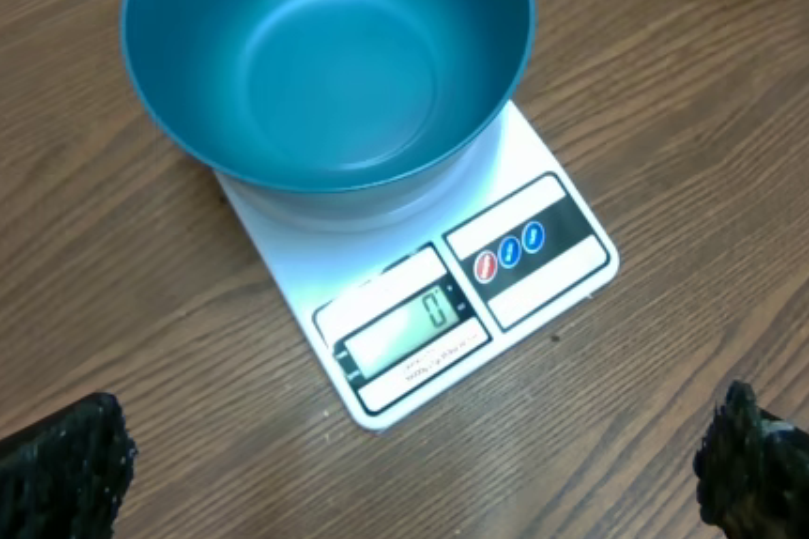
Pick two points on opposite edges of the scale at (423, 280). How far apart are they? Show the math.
Real size ≈ 15.2 cm
Opposite edges: (292, 307), (552, 154)
Apparent size = √((552 - 292)² + (307 - 154)²) = 302 px
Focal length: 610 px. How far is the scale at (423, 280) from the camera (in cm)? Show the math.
Depth = focal length · real size / apparent size = 610 · 15.2 / 302 = 30.7 cm
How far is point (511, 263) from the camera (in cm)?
30.0
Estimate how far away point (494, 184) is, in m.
0.31
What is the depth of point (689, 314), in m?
0.31
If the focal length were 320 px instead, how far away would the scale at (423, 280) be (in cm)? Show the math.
Depth = focal length · real size / apparent size = 320 · 15.2 / 302 = 16.1 cm
